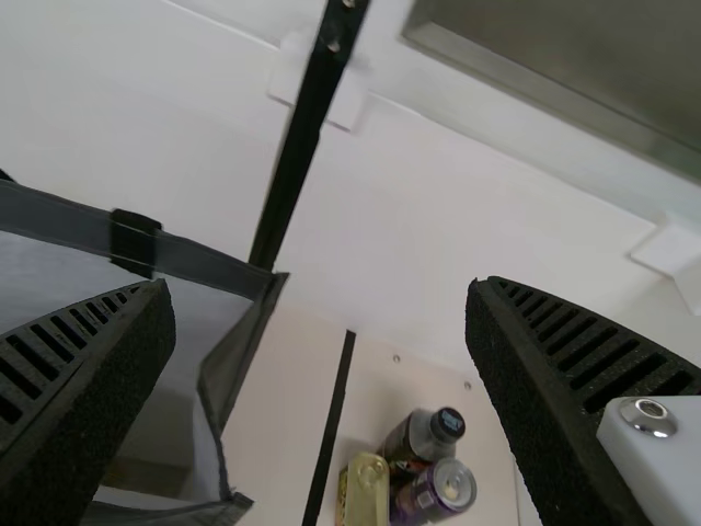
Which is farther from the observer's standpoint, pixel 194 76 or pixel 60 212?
pixel 194 76

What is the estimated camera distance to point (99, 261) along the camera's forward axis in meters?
0.255

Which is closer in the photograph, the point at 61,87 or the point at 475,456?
the point at 61,87

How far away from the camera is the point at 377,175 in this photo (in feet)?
1.754

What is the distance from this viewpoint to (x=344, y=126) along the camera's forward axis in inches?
19.43

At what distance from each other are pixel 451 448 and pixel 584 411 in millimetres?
505

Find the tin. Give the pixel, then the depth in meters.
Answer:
(371, 499), 0.537 meters

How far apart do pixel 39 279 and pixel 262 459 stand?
400 mm

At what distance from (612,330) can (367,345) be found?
680 mm

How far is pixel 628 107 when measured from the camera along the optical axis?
577 mm

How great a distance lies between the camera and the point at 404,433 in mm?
544

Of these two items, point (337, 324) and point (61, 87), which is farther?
point (337, 324)

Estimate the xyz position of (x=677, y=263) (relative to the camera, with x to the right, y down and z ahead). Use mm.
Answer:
(403, 2, 526)

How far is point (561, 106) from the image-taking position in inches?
23.30

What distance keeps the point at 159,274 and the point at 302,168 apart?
0.314 m

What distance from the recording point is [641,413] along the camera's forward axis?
60 millimetres

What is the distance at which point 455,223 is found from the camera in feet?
1.842

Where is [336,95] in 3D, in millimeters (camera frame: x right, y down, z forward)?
(-16, -181, 467)
